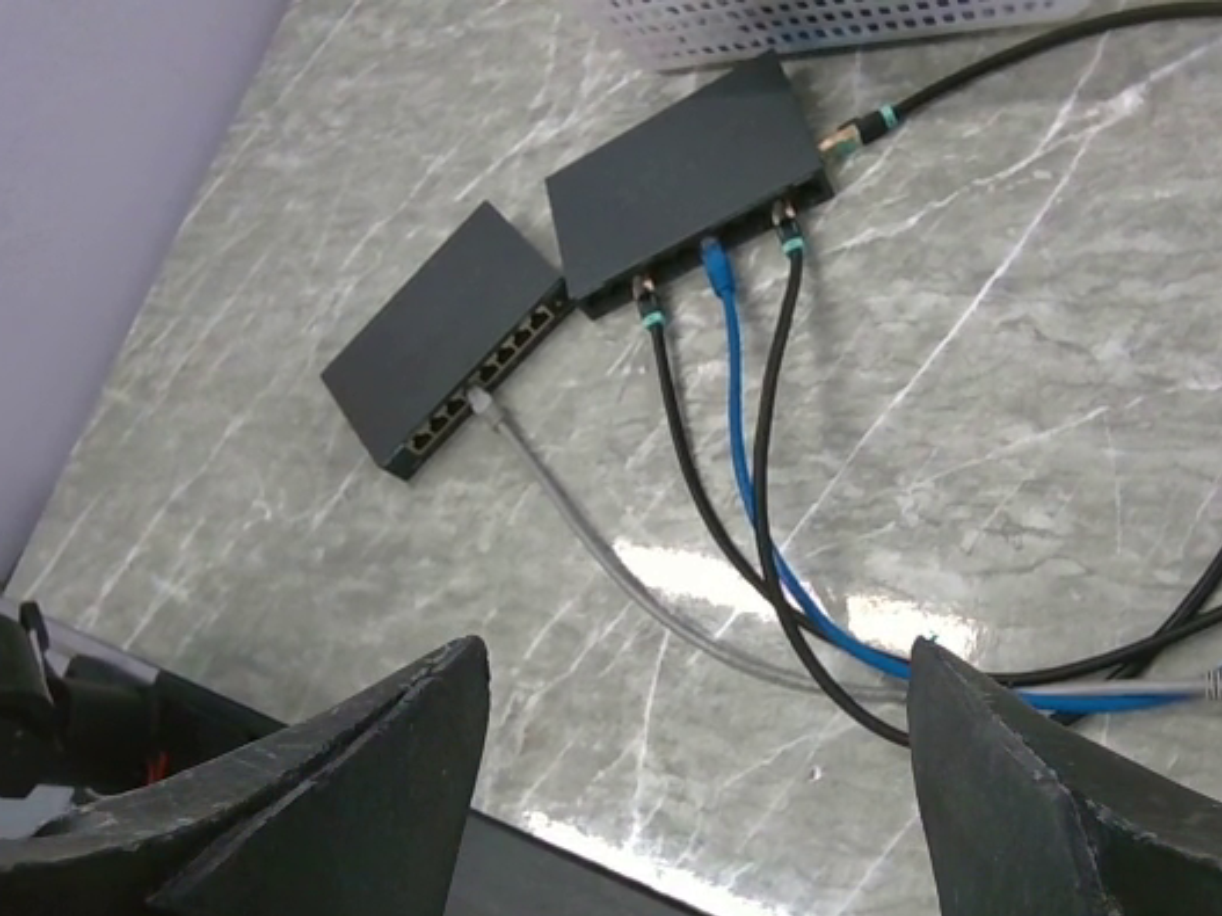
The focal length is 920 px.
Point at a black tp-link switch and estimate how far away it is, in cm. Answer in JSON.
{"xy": [478, 307], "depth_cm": 55.1}
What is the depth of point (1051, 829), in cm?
8.1
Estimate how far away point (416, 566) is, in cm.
54.2
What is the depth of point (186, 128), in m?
0.811
